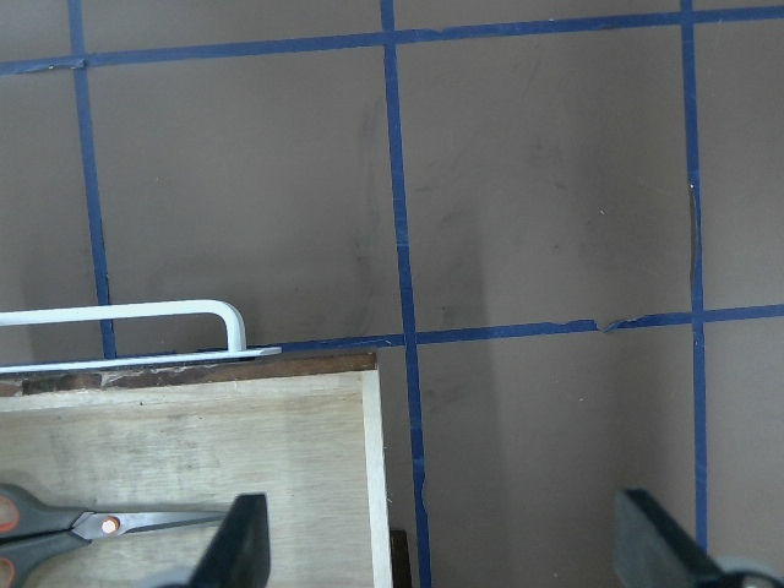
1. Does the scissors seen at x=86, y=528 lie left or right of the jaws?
left
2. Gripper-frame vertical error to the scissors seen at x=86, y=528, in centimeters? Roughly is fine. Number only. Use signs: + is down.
10
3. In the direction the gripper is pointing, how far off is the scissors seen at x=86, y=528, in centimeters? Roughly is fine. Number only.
18
